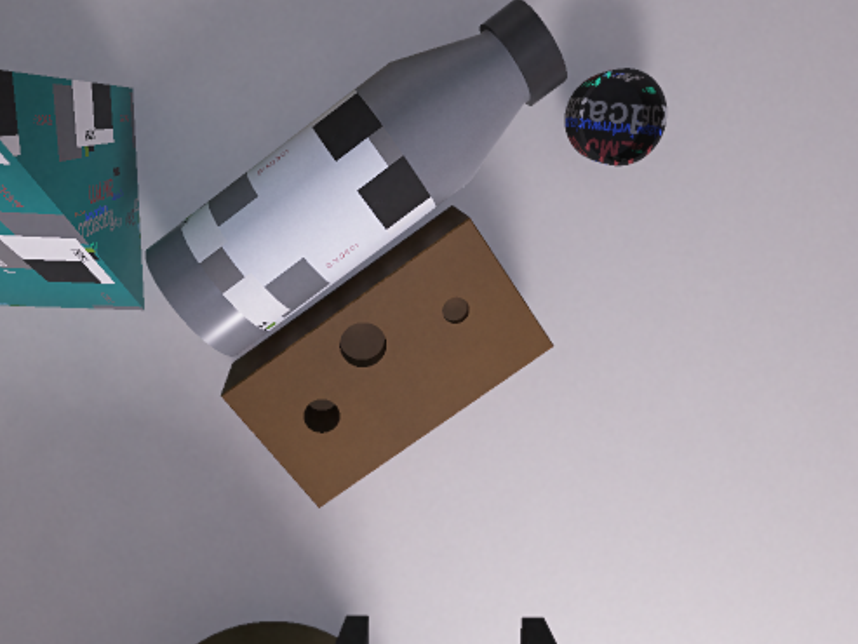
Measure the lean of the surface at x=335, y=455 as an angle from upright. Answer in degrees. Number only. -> 90
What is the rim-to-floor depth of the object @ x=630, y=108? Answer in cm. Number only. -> 1.6
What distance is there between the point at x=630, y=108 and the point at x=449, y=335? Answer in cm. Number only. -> 10.8
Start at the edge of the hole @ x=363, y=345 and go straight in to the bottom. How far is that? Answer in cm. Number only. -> 0.9
